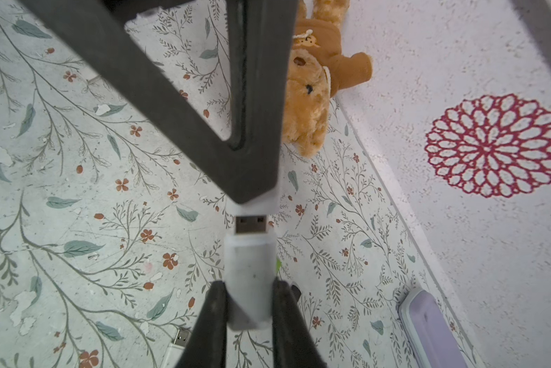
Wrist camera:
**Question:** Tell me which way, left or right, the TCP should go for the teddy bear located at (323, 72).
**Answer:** Going by the photo, right.

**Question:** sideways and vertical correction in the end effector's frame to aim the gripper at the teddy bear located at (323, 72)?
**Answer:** Go 0.102 meters right and 0.045 meters up.

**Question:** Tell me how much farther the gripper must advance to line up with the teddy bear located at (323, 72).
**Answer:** 0.291 meters forward.

